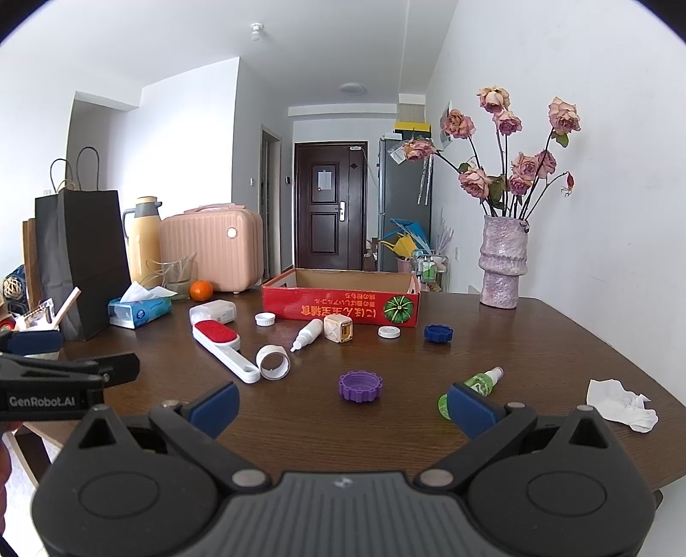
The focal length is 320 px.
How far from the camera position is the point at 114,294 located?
0.629m

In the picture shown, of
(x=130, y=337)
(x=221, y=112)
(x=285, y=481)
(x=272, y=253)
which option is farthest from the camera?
(x=272, y=253)

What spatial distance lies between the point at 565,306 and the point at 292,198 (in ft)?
15.643

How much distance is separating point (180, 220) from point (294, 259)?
4483 millimetres

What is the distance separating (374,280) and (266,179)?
3.767 metres

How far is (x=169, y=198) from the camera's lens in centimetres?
288.4

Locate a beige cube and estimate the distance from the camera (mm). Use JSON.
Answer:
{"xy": [339, 329], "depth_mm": 546}

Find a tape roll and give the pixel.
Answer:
(272, 362)

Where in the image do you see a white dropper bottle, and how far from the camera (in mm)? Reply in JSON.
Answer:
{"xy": [308, 335], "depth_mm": 535}

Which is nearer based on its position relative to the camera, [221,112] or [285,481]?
[285,481]

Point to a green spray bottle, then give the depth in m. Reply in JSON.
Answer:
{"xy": [482, 381], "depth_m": 0.368}

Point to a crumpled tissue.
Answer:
(621, 404)

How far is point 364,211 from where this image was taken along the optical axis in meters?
4.895

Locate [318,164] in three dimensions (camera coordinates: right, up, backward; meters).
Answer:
(-0.424, 2.329, -4.749)

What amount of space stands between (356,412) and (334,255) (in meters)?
4.902

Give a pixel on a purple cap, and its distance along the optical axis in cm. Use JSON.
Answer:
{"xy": [360, 385], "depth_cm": 39.5}

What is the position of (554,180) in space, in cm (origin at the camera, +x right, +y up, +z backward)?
(63.4, 39.2, -75.6)

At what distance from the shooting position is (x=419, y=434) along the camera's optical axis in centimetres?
32.2

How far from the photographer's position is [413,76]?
2765mm

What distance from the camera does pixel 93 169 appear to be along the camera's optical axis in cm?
283.1

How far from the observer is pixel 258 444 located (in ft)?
0.982

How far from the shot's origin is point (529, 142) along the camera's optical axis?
2.946 feet

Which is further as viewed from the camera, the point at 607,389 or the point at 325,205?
the point at 325,205
